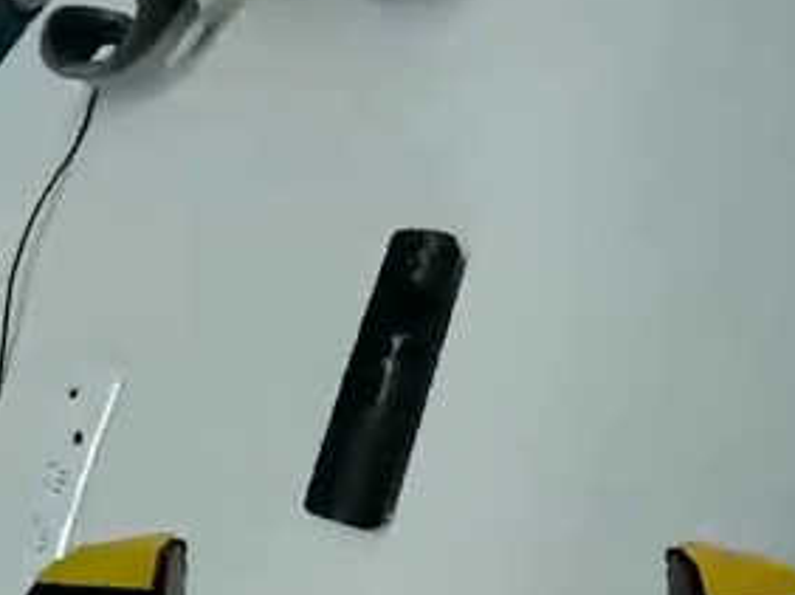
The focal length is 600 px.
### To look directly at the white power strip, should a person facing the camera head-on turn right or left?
right

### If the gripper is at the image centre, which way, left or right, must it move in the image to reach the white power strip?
left

